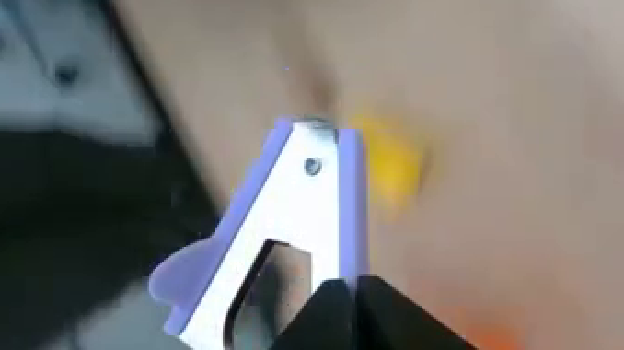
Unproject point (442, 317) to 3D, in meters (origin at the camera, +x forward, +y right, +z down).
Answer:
(0.257, 0.056, 0.062)

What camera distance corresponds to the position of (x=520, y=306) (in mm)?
237

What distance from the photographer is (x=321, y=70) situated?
0.267 m

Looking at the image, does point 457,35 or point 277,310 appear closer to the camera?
point 457,35

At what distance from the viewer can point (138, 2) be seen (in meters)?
0.320

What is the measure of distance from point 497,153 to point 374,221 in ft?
0.207

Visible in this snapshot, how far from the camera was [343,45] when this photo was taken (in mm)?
259

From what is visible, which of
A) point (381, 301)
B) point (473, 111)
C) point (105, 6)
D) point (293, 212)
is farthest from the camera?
point (105, 6)

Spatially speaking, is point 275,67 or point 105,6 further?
point 105,6

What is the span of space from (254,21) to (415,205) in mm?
113

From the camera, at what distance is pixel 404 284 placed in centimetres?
26.4

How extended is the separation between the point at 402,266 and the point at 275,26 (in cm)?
12.3

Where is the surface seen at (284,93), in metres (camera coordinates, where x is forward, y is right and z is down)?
(0.280, -0.013, -0.038)

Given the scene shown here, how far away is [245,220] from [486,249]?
0.148 metres

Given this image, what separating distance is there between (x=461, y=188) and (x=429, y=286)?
1.82 inches

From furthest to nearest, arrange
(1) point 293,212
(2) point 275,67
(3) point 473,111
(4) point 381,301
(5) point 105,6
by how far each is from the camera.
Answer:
(5) point 105,6, (2) point 275,67, (3) point 473,111, (1) point 293,212, (4) point 381,301

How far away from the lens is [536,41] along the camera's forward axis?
21.6cm

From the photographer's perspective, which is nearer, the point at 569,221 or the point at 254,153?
the point at 569,221

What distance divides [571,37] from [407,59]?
0.061 m

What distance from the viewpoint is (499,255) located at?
0.238 m

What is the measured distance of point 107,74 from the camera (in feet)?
1.136

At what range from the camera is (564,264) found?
0.225m

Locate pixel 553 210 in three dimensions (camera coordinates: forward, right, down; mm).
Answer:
(224, 89, 13)
